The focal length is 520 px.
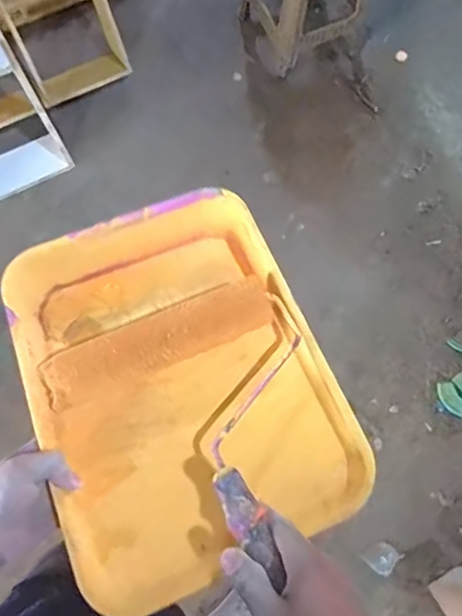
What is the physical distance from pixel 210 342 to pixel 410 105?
170.3 cm

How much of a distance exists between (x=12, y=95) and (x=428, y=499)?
2.001 metres

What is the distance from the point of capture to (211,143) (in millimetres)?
1840

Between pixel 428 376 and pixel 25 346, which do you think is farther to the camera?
pixel 428 376

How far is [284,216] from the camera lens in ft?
5.663

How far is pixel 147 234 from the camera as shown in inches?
24.53

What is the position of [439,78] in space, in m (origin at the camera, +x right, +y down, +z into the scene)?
(0.790, -0.866, 1.931)

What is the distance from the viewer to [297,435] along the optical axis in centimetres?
52.1

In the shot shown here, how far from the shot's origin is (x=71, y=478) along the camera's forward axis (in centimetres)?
48.9

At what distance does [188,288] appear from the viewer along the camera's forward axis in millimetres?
626

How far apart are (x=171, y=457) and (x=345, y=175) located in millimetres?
1425

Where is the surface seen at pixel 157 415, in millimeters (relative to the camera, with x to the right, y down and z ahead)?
(-76, 111, 540)

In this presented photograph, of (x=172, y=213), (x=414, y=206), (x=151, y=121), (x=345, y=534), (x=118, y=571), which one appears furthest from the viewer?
(x=151, y=121)

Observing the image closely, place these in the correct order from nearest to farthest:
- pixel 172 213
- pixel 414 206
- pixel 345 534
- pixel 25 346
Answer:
pixel 25 346 → pixel 172 213 → pixel 345 534 → pixel 414 206

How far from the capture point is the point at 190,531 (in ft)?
1.612

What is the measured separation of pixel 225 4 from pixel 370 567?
2105 millimetres

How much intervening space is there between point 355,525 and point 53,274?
1.178m

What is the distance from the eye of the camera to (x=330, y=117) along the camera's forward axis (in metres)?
1.880

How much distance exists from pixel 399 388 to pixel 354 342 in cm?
19.7

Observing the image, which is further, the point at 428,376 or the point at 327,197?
the point at 327,197

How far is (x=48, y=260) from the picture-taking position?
58.8cm

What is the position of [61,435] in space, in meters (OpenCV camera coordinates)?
(-0.169, 0.128, 0.527)
